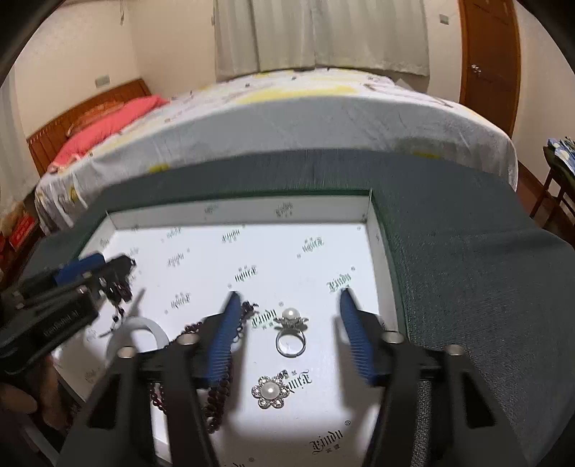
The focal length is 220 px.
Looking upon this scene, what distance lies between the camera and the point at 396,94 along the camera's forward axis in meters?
0.351

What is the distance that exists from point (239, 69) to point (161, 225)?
5.639ft

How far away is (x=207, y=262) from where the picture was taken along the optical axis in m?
0.182

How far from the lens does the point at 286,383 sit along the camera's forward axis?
10.9 cm

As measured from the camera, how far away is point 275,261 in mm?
175

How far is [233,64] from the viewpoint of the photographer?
126.0 centimetres

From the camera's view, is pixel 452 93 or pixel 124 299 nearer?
pixel 124 299

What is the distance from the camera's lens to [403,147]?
33.3 centimetres

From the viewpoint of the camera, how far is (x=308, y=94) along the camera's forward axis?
13.29 inches

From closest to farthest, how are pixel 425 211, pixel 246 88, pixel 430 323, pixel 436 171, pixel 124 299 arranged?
pixel 430 323 → pixel 124 299 → pixel 425 211 → pixel 436 171 → pixel 246 88

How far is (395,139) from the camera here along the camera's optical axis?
329 millimetres

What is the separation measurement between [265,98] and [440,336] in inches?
17.50

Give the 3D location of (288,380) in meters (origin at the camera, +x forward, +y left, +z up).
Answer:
(0.111, 0.001, -0.082)

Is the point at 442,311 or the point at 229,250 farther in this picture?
the point at 229,250

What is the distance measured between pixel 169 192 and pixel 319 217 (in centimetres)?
26.6

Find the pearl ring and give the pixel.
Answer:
[290, 332]

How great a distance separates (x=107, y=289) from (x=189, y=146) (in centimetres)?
34.8

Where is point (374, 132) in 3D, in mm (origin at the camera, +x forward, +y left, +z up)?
(331, -146, 189)

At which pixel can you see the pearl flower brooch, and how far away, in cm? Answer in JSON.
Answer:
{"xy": [270, 392], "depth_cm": 10.3}
